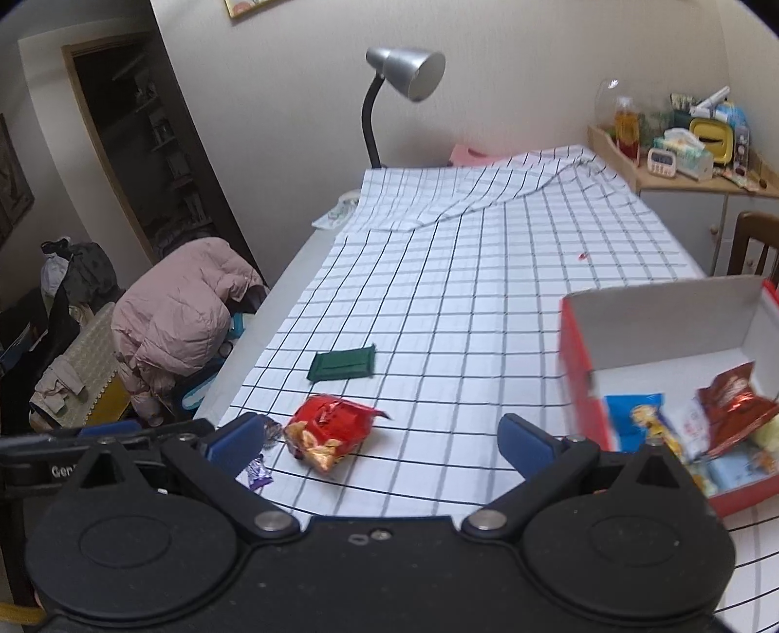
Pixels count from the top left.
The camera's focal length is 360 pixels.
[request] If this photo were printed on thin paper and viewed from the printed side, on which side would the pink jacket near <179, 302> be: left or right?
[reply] left
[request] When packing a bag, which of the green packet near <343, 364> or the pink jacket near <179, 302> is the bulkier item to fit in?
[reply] the pink jacket
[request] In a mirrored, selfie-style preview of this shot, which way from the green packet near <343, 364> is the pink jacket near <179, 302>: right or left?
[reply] right
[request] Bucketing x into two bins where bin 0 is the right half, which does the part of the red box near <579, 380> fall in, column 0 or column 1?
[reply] column 0
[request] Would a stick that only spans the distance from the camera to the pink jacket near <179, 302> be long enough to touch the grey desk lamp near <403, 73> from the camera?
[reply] yes
